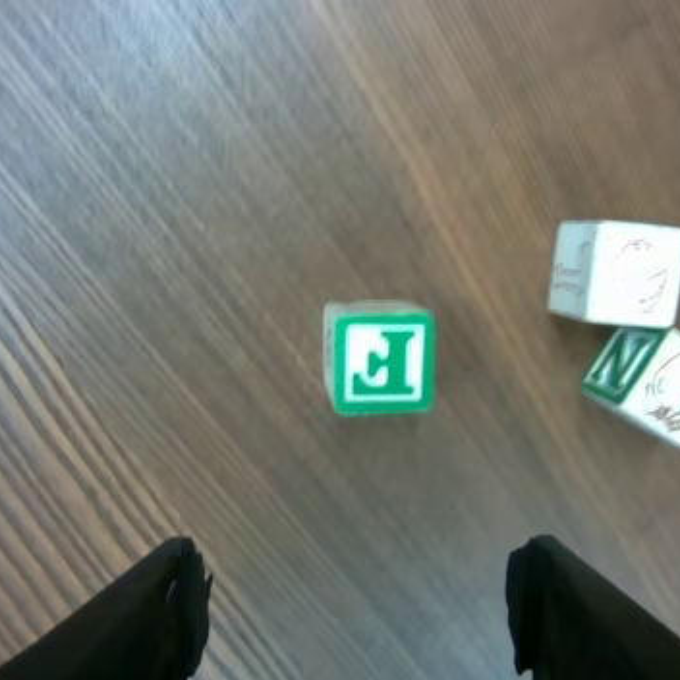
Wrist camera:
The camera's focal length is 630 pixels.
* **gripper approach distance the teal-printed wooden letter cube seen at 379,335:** 8.9 cm
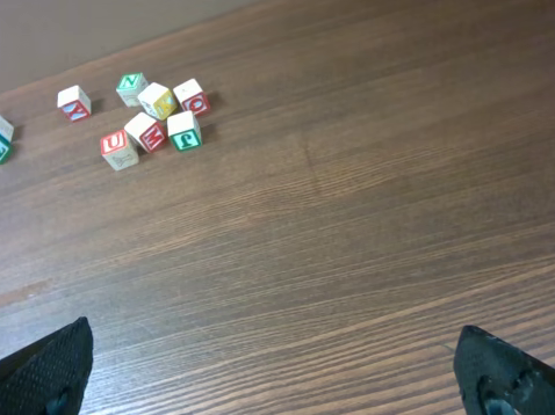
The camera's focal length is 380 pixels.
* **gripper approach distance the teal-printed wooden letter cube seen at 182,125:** 34.6 cm
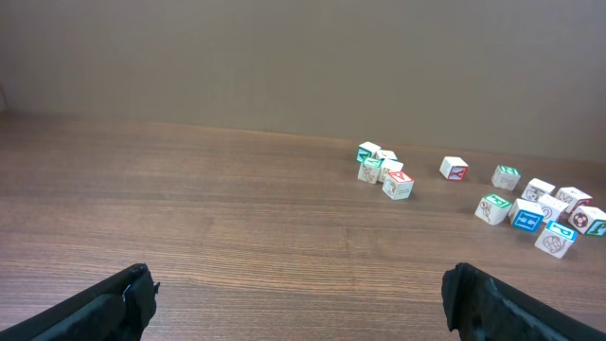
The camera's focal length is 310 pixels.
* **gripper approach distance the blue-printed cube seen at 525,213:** 27.5 cm
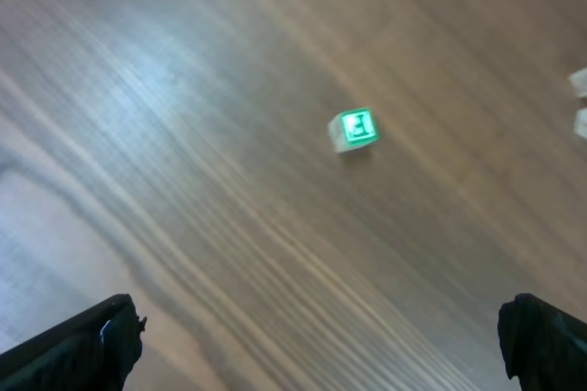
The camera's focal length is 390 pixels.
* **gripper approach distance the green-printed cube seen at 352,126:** 24.8 cm
